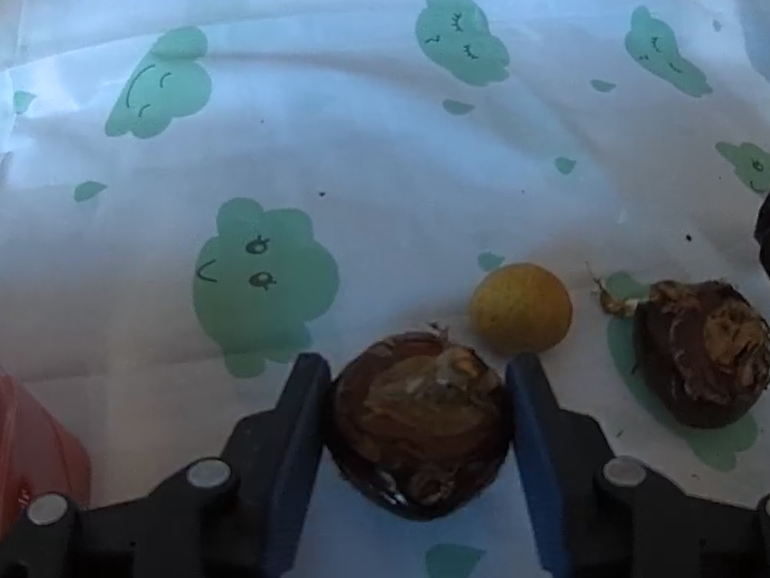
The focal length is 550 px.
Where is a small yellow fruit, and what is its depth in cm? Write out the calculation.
Location: (521, 310)
Opposite edges: (469, 314), (571, 302)
Apparent size = sqrt((571 - 469)^2 + (314 - 302)^2) = 103 px
True size ≈ 2.8 cm
Distance = focal length * true size / apparent size = 550 * 2.8 / 103 = 15.0 cm
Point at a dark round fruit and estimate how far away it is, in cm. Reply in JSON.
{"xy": [420, 416], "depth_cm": 9.8}
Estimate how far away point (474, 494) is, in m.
0.10
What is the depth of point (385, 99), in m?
0.22
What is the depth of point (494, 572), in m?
0.11
